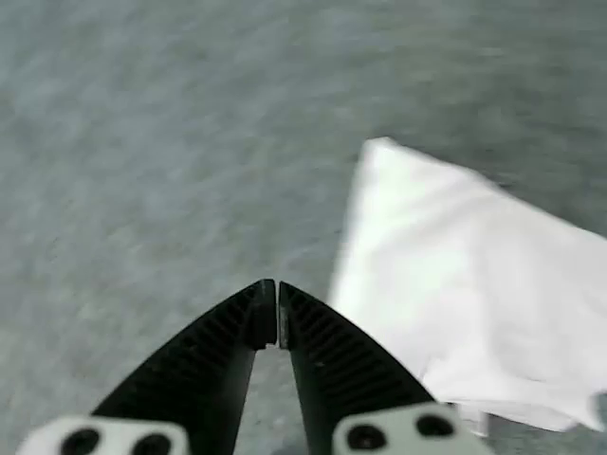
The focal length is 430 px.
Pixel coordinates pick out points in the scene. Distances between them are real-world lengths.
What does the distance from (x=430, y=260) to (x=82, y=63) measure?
217 millimetres

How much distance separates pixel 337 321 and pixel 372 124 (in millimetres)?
149

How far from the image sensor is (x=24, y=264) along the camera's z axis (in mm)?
252

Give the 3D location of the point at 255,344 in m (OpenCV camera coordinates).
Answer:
(-0.010, 0.033, 0.116)

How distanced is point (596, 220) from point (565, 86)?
79 millimetres

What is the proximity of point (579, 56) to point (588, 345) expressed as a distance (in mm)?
171

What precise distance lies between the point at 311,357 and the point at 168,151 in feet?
0.558

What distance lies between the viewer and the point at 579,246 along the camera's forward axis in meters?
0.250

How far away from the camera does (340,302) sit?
259 millimetres

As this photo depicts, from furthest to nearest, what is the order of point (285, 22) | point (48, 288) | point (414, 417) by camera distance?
point (48, 288) → point (285, 22) → point (414, 417)

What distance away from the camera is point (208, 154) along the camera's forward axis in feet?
0.767

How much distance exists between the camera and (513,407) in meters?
0.276

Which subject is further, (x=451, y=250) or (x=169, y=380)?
(x=451, y=250)

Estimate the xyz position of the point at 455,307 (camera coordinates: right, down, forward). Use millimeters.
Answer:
(99, 51, 260)

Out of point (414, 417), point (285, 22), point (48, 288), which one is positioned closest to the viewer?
point (414, 417)

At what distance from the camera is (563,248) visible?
0.250m

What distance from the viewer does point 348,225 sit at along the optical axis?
0.245 metres

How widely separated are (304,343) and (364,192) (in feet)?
0.495

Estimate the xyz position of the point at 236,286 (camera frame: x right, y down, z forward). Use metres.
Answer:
(-0.033, 0.038, 0.256)

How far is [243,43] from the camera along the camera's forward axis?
220mm

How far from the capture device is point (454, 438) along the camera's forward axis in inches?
2.81

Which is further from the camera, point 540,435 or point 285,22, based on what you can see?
point 540,435

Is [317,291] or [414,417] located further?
[317,291]
